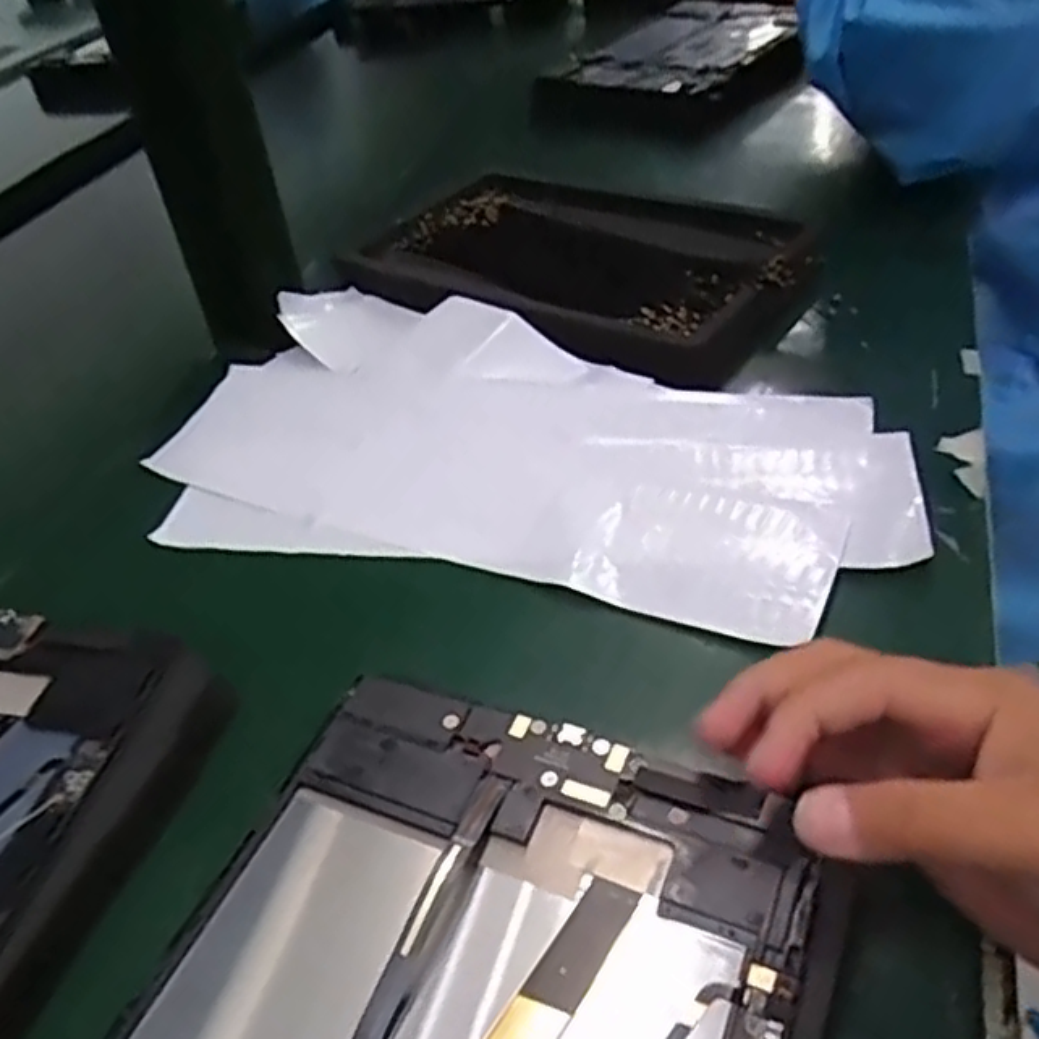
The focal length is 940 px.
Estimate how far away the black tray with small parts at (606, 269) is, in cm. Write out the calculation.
Endpoints: (396, 224), (796, 321)
Real span: about 23.2 cm
Span in pixels = sqrt((796 - 396)^2 + (321 - 224)^2) = 412 px
Depth = focal length * real span / span in pixels = 940 * 23.2 / 412 = 52.9 cm
